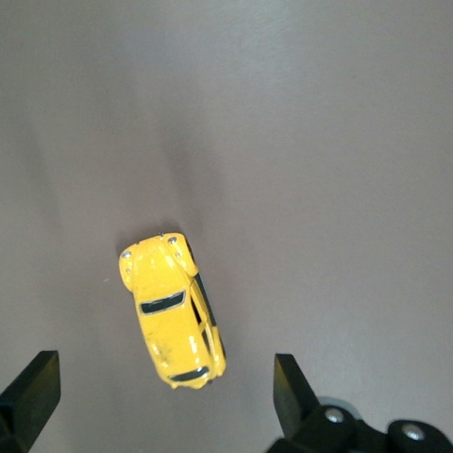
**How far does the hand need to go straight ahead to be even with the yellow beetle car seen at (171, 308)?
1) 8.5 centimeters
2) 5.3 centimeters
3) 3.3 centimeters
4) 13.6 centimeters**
2) 5.3 centimeters

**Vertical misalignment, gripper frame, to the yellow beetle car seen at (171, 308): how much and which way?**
Up by 0.6 centimeters

